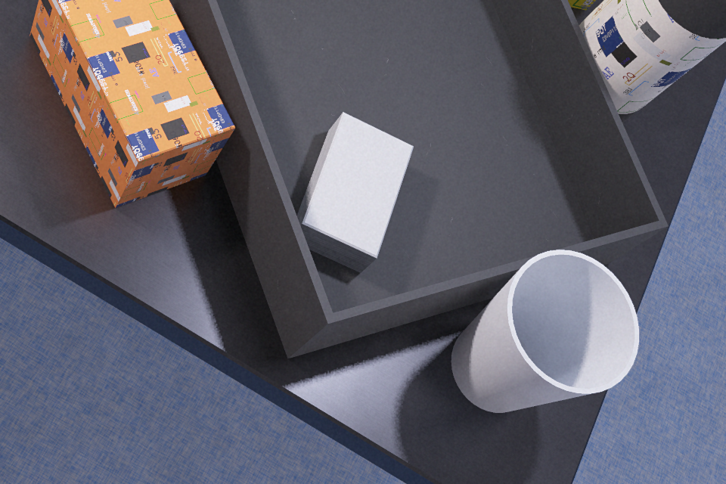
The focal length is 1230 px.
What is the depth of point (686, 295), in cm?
185.7
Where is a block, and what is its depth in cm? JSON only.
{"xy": [353, 192], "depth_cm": 79.0}
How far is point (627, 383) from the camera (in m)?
1.762
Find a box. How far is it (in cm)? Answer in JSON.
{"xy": [132, 91], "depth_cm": 71.4}
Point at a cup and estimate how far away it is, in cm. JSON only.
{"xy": [553, 330], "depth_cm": 80.6}
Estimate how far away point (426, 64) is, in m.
0.886
